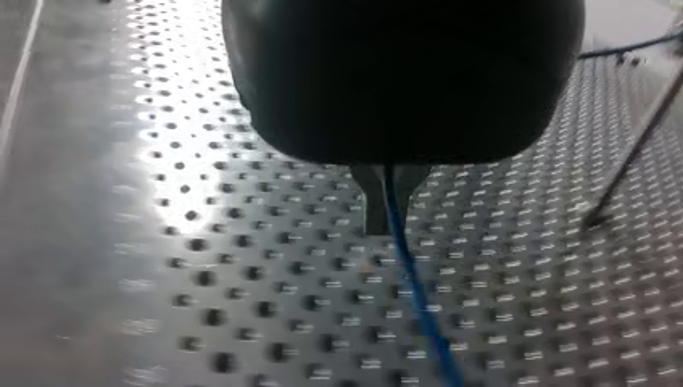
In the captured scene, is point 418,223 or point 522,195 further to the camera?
point 522,195

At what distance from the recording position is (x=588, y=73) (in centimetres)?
58.6

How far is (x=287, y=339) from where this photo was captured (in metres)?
0.184

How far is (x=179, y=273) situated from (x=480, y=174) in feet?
0.673

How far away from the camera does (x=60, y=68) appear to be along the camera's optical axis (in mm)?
307

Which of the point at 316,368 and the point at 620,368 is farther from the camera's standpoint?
the point at 620,368

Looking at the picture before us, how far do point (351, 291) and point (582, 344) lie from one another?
10.4 cm

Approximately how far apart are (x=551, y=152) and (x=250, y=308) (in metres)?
0.281

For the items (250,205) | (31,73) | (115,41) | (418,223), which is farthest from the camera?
(115,41)

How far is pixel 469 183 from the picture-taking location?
310mm

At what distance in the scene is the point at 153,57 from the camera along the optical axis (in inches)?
13.78

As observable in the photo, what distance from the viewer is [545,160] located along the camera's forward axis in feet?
1.192

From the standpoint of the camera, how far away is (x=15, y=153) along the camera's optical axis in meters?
0.233

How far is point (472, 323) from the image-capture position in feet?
0.696

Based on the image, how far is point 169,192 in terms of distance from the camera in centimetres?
23.7

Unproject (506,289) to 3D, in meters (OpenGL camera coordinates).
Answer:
(0.076, -0.039, -0.234)

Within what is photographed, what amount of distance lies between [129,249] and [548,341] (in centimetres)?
18.2

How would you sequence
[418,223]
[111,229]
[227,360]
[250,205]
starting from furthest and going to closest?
[418,223] > [250,205] > [111,229] > [227,360]

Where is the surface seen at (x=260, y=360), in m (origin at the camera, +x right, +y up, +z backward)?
(-0.031, -0.054, -0.174)

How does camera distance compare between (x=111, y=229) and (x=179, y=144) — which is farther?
(x=179, y=144)

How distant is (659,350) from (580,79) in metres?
0.409

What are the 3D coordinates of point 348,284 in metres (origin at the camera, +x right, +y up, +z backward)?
(0.001, -0.033, -0.214)

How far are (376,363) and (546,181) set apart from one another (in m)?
0.213
